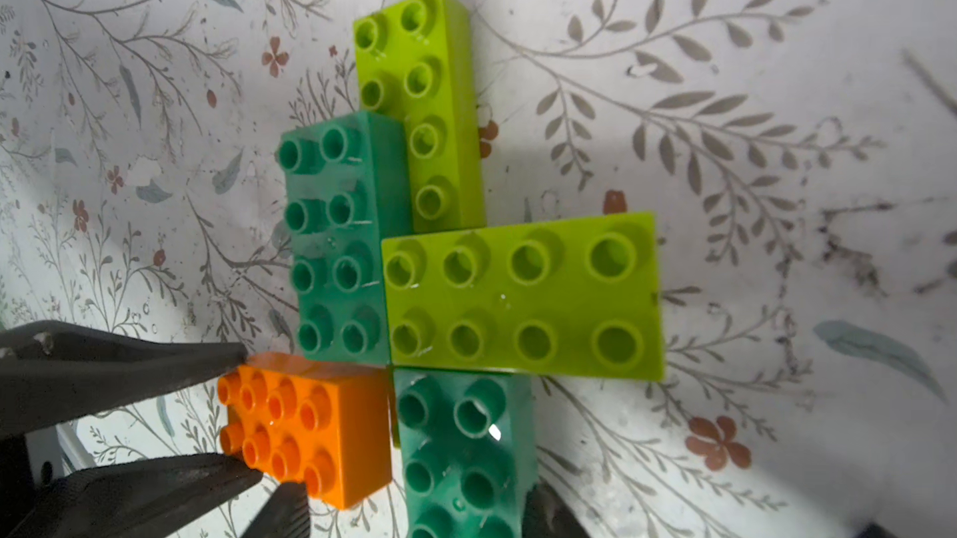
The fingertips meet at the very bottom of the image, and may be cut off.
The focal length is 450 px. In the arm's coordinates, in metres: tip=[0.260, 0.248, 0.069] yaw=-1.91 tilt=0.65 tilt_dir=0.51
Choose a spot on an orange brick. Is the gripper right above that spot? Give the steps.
Orange brick: at (307, 430)
Spot straight below the gripper: (448, 479)
Offset right in the picture ≈ -0.042 m
Offset up in the picture ≈ 0.003 m
Picture right, in the arm's axes = (cos(yaw), sin(yaw)) = (cos(-1.91), sin(-1.91)) = (-0.333, -0.943)
Picture up, in the arm's axes = (-sin(yaw), cos(yaw)) = (0.943, -0.333)
Move = offset right × picture right + offset up × picture up = -0.042 × (-0.333, -0.943) + 0.003 × (0.943, -0.333) = (0.017, 0.039) m
Goal = tip + move = (0.260, 0.248) + (0.017, 0.039) = (0.277, 0.287) m
Distance to move = √(0.017² + 0.039²) = 0.043 m
Lined up (within 0.02 m)? 0.043 ≥ 0.02, so no
